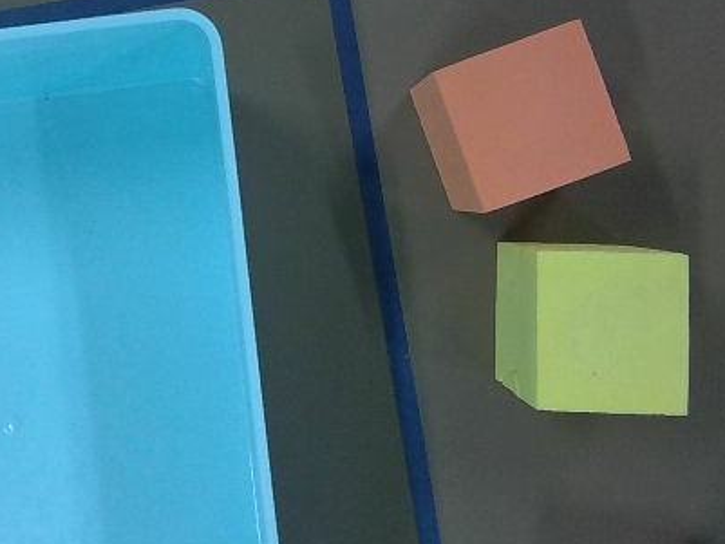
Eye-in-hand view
the orange cube at column 521, row 112 depth ... 335 mm
the yellow cube at column 595, row 326 depth ... 333 mm
object width the yellow cube at column 595, row 326 ... 81 mm
the orange cube at column 521, row 112 est. width ... 75 mm
